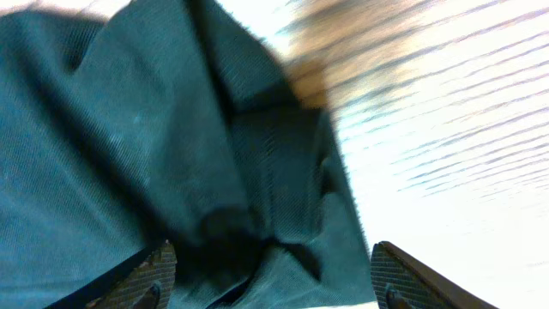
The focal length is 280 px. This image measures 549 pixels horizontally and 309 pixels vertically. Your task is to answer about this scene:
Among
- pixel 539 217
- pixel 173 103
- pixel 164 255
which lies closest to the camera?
pixel 164 255

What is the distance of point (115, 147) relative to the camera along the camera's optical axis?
0.412 feet

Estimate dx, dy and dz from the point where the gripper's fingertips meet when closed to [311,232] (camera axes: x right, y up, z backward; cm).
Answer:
(1.9, -0.2, -3.6)

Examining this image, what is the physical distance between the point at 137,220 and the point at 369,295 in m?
0.14

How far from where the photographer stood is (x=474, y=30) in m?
0.10

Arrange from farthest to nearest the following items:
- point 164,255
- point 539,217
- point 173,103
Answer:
point 539,217, point 173,103, point 164,255

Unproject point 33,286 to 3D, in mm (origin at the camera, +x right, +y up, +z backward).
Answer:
(-147, -82, -170)

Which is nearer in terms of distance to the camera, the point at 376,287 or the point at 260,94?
the point at 376,287

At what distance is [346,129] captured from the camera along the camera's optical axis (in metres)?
0.12

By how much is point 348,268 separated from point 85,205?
0.468ft

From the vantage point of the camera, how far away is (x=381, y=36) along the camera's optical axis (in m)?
0.10

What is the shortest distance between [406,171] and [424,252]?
0.06 meters

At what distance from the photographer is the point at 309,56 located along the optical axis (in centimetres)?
10.9

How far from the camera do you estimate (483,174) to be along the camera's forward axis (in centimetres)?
12.9

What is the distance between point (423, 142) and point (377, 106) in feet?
0.09

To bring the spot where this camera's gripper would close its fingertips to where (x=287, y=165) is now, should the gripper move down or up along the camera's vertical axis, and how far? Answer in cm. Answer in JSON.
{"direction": "up", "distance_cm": 3.0}

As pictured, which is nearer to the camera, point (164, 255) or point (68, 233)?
point (164, 255)

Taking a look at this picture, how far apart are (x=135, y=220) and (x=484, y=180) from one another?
0.17 metres

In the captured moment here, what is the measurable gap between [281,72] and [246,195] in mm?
59

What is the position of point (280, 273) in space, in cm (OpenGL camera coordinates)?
(0.5, -6.5, -15.0)

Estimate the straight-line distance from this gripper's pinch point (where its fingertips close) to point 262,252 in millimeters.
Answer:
56

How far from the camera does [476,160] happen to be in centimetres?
12.6

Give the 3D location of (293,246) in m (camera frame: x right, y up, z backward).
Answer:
(0.011, -0.049, -0.146)

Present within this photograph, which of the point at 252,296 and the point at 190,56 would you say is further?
the point at 252,296

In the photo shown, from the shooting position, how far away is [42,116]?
119mm

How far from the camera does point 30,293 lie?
0.571ft

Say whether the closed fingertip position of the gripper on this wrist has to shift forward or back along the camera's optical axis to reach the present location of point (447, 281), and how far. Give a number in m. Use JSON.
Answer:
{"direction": "back", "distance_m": 0.031}
